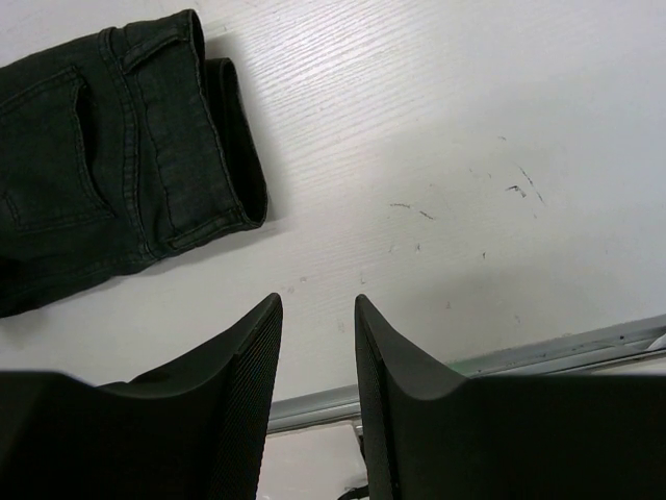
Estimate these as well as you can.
### So how far away from us is the trousers @ (95, 177) in this picture? Give it in centimetres.
29.7

### Which is nearer in depth, the spot at (454, 250) or the spot at (7, 295)?
spot at (454, 250)

### How far would I have to move to get from the spot at (248, 266) to the spot at (357, 236) in a straight line? Give it in centimetres.
9.9

### Report the depth value at the spot at (567, 219). Give it in centimetres.
30.4

### What's the 3D distance the spot at (101, 477) to the trousers @ (95, 177)? Give it in centimetres.
30.7

### Please determine how far apart the spot at (255, 453) and the spot at (7, 295) are. Give it in centimetres.
39.2

### Which lies at a shorter distance from the camera: the spot at (357, 236) or the spot at (255, 453)?
spot at (255, 453)

### Straight-line distance, the spot at (454, 250) to the spot at (567, 219)? Give it in centimetres.
8.6

